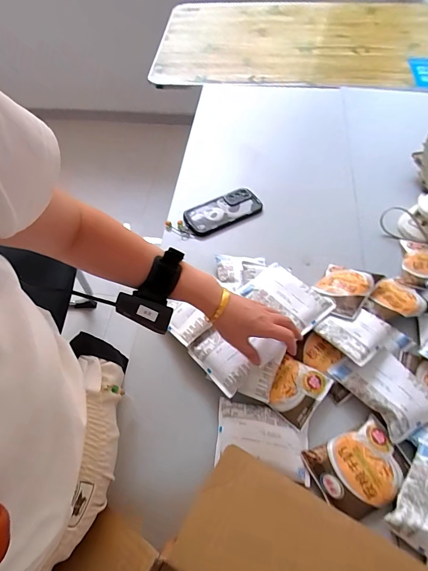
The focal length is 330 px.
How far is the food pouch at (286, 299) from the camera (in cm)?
55.5
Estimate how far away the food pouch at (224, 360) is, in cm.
51.5
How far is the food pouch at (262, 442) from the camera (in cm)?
47.3
